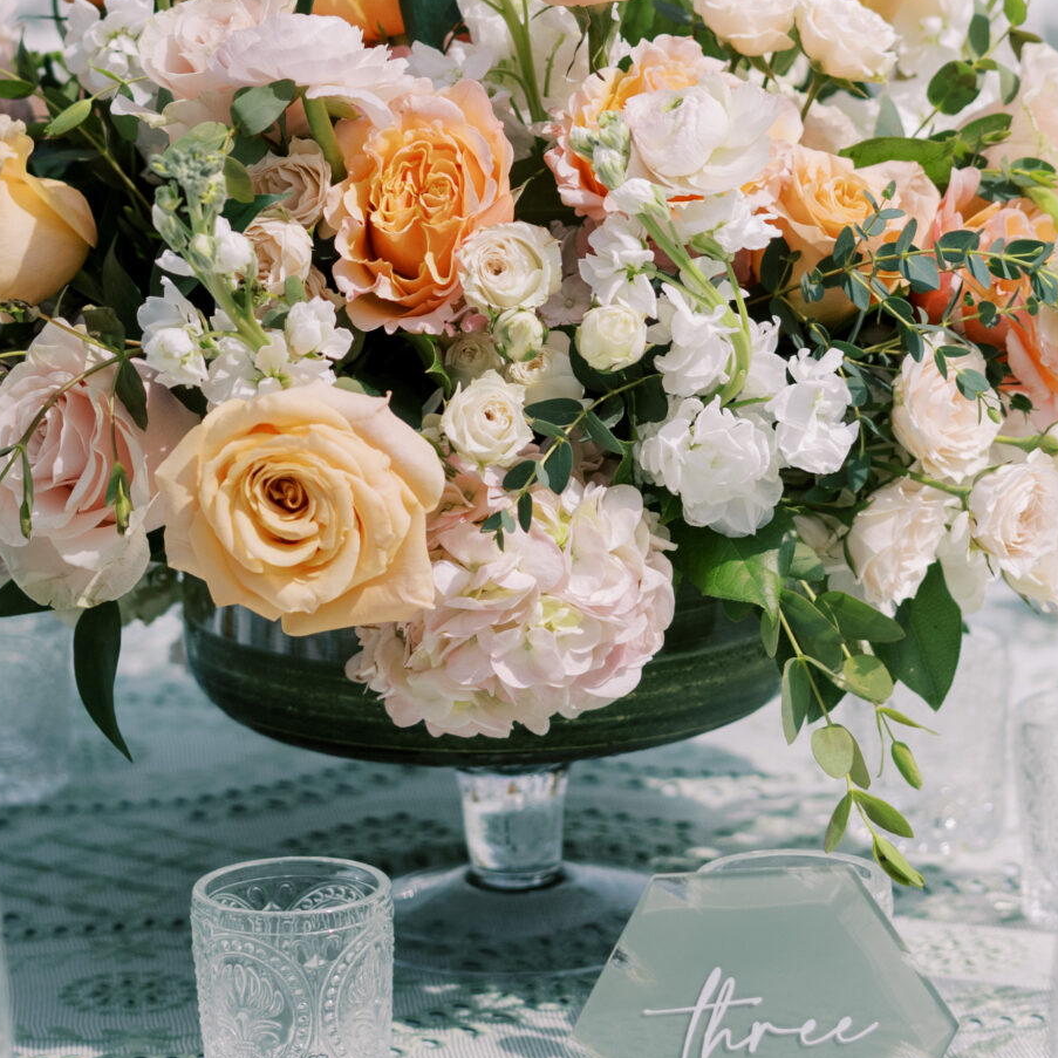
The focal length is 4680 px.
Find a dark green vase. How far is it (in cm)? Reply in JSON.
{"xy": [495, 780], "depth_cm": 154.3}
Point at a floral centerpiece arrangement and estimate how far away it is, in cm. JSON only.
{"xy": [459, 264], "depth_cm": 140.4}
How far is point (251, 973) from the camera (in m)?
1.417
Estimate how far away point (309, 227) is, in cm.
144.2
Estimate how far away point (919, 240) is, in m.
1.461
